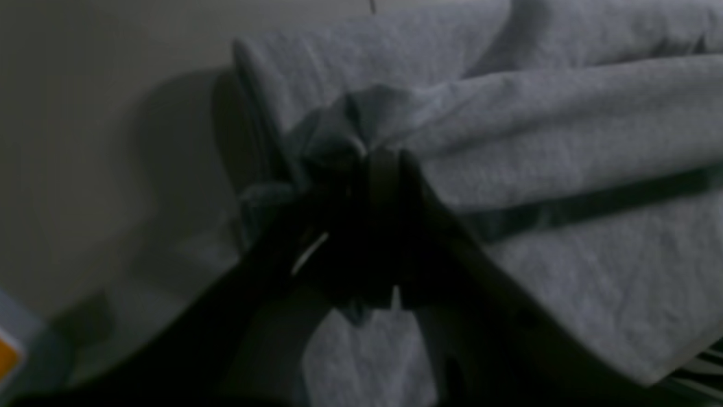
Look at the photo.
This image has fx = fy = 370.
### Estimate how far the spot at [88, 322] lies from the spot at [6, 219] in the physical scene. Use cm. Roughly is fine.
Approximately 4 cm.

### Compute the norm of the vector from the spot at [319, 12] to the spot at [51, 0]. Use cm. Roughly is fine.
Approximately 8 cm.

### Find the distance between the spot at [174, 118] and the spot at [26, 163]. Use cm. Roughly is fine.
Approximately 4 cm.

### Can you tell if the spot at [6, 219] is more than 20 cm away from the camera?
No.

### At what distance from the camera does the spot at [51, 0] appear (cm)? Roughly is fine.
Approximately 11 cm.

